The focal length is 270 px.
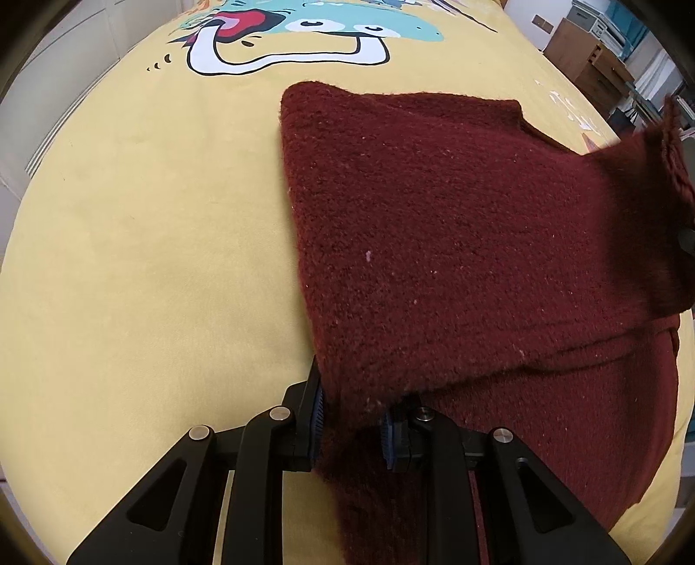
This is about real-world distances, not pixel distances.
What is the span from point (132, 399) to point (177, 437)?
0.033m

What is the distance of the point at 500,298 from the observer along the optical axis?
11.4 cm

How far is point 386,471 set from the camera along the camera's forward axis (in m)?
0.090

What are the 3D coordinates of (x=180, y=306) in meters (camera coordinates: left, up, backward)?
(0.083, -0.006, -0.114)

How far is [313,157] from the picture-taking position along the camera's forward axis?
119 mm

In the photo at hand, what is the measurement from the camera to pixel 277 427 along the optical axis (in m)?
0.069

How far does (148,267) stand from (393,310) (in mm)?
130

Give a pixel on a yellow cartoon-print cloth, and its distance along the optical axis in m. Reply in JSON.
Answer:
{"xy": [143, 243], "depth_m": 0.121}

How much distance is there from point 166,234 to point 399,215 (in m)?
0.127

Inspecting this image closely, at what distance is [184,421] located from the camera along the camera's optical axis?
3.84 inches

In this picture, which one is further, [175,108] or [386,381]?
[175,108]

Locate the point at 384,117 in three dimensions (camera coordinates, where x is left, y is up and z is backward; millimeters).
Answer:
(-21, 107, -137)

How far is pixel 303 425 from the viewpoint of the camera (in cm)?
7.3

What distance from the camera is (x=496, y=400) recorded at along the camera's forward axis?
0.103 meters

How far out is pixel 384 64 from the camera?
194mm

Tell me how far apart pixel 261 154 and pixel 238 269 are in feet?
0.256

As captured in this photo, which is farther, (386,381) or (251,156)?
(251,156)

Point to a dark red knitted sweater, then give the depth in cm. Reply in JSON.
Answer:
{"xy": [456, 226], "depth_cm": 12.3}
